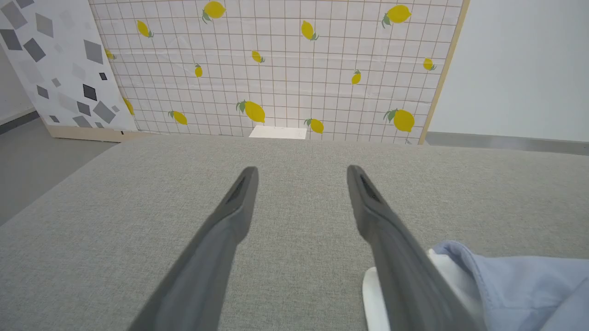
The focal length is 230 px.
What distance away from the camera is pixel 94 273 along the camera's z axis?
198 mm

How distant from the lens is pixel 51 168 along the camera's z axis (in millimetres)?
890

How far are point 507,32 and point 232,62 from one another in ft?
3.21

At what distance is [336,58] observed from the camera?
73.5 cm

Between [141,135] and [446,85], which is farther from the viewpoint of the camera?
[141,135]

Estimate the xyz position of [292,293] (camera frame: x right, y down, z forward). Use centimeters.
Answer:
(0.0, 11.1, 18.4)

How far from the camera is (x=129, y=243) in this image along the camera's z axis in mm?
225

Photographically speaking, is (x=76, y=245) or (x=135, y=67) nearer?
(x=76, y=245)

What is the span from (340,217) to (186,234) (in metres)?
0.16

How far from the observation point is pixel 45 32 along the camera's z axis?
77.9 cm

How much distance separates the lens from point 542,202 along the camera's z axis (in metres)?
0.27

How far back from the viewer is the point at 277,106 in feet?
2.79

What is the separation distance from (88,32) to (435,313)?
3.762 ft

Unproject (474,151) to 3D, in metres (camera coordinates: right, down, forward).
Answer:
(0.314, -0.010, 0.383)

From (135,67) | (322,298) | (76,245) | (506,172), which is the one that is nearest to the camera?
(322,298)

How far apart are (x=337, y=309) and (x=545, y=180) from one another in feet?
1.21

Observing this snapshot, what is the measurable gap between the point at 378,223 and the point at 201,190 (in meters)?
0.26

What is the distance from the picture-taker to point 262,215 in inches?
9.86

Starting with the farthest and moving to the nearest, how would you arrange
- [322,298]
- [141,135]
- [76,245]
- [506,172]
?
[141,135] > [506,172] > [76,245] > [322,298]

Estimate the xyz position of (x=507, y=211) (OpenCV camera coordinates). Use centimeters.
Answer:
(25.4, 6.4, 25.7)

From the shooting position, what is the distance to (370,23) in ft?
2.20

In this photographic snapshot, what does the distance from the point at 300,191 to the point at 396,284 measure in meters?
0.22

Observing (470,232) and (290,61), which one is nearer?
(470,232)
